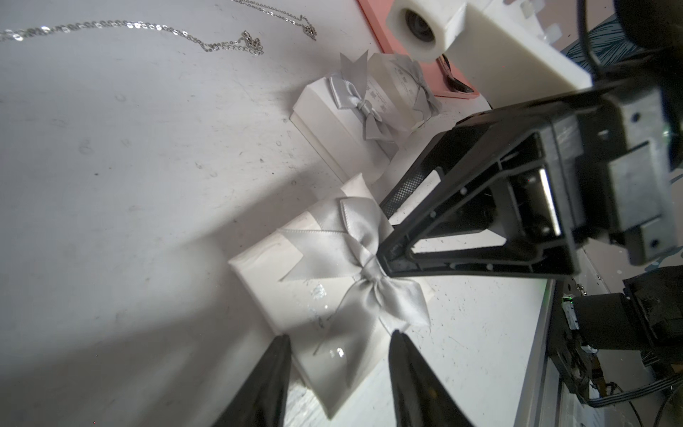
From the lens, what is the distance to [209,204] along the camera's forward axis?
0.128 metres

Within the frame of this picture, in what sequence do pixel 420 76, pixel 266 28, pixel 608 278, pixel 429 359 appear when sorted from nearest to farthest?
pixel 429 359
pixel 266 28
pixel 420 76
pixel 608 278

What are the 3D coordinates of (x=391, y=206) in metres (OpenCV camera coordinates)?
(0.032, -0.002, 0.153)

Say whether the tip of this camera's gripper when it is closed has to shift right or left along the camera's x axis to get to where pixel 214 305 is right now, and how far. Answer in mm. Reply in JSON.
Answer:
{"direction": "left", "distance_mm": 60}

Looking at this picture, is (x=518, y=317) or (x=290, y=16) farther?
(x=518, y=317)

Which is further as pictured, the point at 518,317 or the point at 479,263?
the point at 518,317

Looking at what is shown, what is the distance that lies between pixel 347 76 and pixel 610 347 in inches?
17.06

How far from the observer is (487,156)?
96 mm

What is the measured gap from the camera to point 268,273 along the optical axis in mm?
101

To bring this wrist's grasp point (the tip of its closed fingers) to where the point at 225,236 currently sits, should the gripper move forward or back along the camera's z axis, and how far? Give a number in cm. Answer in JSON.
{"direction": "forward", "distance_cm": 3.2}

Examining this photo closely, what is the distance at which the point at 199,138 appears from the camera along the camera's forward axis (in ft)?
0.450

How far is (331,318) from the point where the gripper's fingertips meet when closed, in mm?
12

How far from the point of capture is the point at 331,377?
0.331ft

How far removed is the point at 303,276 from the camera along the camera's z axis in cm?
10.5

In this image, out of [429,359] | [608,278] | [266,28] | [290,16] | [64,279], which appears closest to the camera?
[64,279]

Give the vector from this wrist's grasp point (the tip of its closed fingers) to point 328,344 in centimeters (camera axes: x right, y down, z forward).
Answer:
(-0.5, 0.4, 0.8)

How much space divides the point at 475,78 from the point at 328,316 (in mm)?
148

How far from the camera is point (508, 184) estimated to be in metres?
0.100

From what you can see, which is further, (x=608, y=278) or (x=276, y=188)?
(x=608, y=278)

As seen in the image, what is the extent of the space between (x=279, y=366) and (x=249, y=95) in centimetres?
15.8

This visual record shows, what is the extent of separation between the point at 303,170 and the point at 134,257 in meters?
0.104

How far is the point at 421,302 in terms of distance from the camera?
119 millimetres

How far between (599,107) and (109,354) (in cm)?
20.0

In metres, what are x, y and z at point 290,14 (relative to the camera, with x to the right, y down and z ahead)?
(-0.048, -0.175, 0.230)

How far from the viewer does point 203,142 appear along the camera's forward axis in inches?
5.43

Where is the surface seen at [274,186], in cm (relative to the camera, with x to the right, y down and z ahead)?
(-4.2, -1.4, 15.4)

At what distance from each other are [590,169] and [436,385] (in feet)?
0.320
